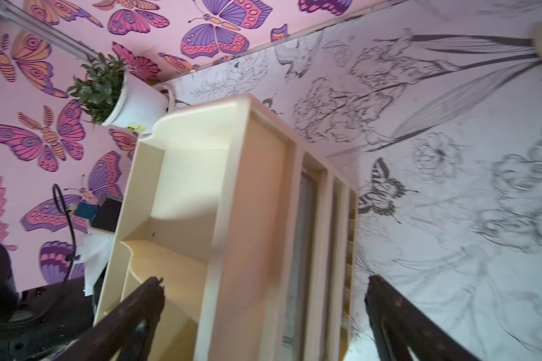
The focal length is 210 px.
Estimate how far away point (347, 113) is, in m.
0.36
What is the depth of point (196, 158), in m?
0.21
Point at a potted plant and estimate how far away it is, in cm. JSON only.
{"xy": [120, 102], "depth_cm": 52.9}
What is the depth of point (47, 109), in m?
0.61
